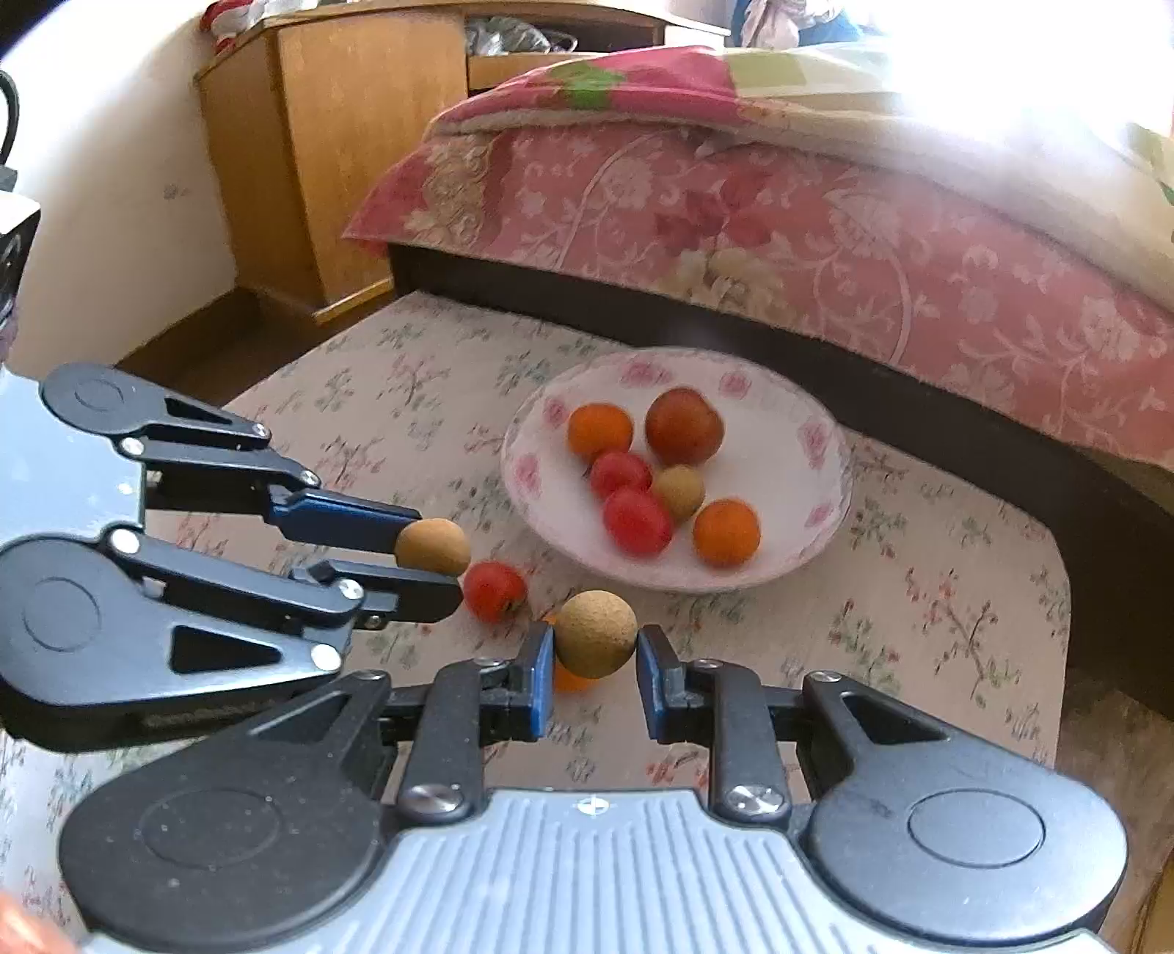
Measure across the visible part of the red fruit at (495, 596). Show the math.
True size: about 2.8 cm
Opposite edges: (495, 561), (495, 624)
Size in pixels = 624 - 561 = 63 px
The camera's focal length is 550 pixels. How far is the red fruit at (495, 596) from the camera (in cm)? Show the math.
Distance = focal length * true size / size in pixels = 550 * 2.8 / 63 = 24.4 cm
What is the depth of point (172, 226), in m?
0.786
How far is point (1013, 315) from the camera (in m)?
0.225
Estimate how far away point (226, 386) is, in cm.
89.2
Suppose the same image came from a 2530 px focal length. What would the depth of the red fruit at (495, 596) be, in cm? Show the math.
Distance = focal length * true size / size in pixels = 2530 * 2.8 / 63 = 112.4 cm
